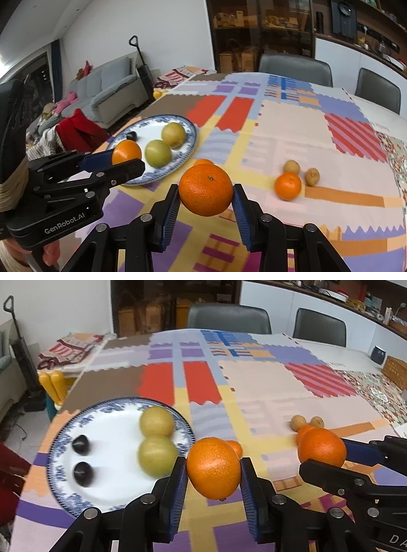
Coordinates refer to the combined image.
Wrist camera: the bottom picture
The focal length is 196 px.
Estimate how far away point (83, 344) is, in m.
1.12
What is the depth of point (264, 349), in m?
0.59
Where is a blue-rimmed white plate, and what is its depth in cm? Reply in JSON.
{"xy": [111, 496], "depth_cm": 18.9}
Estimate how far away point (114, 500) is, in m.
0.18
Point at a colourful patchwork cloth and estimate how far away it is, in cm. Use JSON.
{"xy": [247, 388], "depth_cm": 39.7}
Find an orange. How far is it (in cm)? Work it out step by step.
Location: (214, 467)
Edge pixels: (186, 466), (241, 471)
Size in the image = sqrt((241 - 186)^2 + (471 - 466)^2) = 55 px
Physical size ≈ 3.3 cm
Distance = focal length * physical size / size in the image = 196 * 3.3 / 55 = 11.8 cm
